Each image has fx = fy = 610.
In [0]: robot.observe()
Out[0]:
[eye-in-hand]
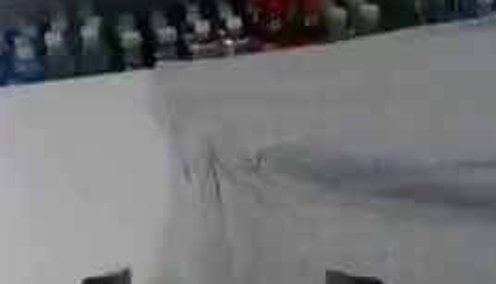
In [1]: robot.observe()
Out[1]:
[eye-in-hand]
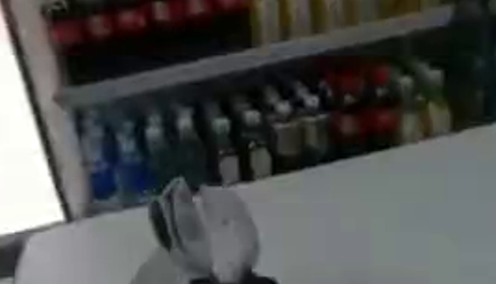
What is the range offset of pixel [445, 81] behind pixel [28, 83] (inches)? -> Around 12.7 inches.
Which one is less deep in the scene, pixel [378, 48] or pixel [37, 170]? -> Pixel [378, 48].
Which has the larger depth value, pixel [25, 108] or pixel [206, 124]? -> Pixel [25, 108].
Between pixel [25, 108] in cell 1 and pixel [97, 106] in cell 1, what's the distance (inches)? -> Around 17.2 inches.
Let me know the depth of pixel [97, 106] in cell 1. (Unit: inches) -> Around 60.7 inches.
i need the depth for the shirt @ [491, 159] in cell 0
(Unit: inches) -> Around 13.0 inches.
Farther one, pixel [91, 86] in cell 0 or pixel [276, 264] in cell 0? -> Pixel [91, 86] in cell 0.
